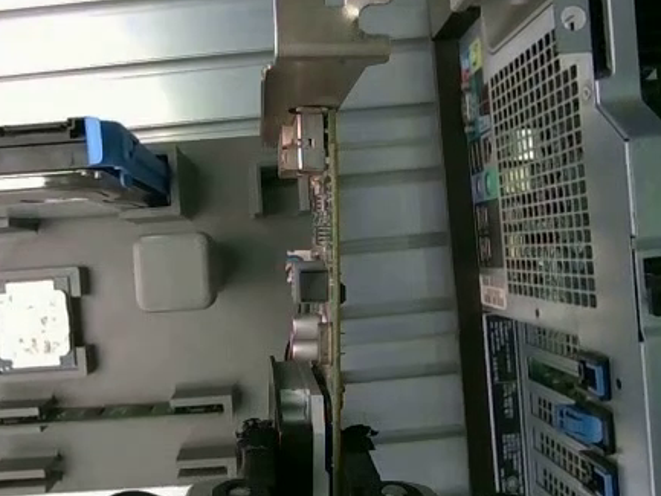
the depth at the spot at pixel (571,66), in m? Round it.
0.24 m

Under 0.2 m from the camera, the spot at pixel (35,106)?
No

